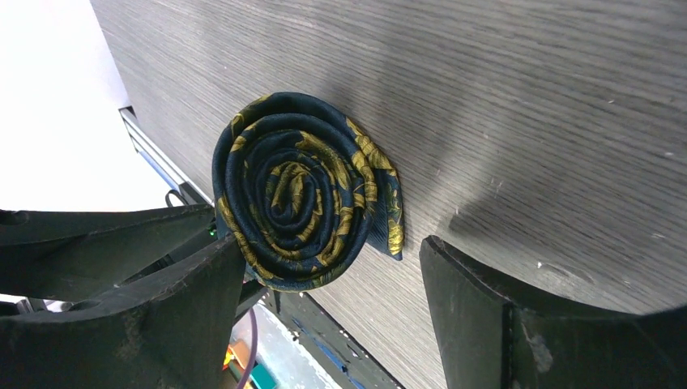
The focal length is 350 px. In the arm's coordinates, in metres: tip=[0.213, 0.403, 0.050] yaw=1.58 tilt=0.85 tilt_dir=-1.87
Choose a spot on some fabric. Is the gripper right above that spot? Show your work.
Fabric: at (306, 185)
Where the gripper would land: (332, 241)
Error right in the image: about -0.024 m
Error up in the image: about 0.013 m
Image right, in the arm's axes = (cos(yaw), sin(yaw)) = (cos(1.58), sin(1.58)) = (-0.009, 1.000)
Image up, in the arm's axes = (-sin(yaw), cos(yaw)) = (-1.000, -0.009)
Move = error right * image right + error up * image up = -0.024 * (-0.009, 1.000) + 0.013 * (-1.000, -0.009) = (-0.013, -0.024) m
Target = tip + move = (0.213, 0.403) + (-0.013, -0.024) = (0.200, 0.379) m
Length of the move = sqrt((-0.013)^2 + (-0.024)^2) = 0.027 m
Lined up (within 0.02 m)? 0.027 >= 0.02, so no
